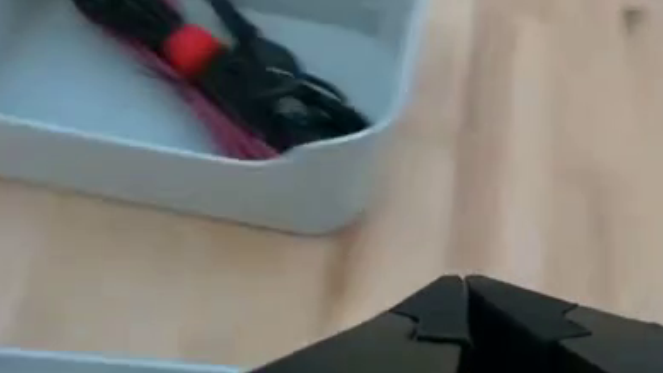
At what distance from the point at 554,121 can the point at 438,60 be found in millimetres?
74

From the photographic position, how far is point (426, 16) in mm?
332

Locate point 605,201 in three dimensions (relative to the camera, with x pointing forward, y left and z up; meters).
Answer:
(0.269, -0.142, -0.008)

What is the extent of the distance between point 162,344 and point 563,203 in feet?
0.639

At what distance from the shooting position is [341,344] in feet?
0.215

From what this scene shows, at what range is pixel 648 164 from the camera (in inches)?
11.17

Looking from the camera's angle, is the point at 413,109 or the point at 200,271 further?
the point at 413,109

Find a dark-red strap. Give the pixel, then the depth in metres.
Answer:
[207,103], 0.262 metres

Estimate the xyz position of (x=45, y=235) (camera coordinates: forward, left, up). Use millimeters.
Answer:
(245, 117, -21)

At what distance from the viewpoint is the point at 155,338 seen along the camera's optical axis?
224mm

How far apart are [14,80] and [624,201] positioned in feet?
1.009

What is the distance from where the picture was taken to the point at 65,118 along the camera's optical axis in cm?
27.5

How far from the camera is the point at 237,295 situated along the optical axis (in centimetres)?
23.4

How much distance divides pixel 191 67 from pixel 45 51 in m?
0.087

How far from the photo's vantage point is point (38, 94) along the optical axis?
0.281m

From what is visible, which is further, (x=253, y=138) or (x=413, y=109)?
(x=413, y=109)

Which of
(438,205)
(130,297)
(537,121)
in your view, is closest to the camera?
(130,297)

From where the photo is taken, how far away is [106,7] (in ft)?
0.878
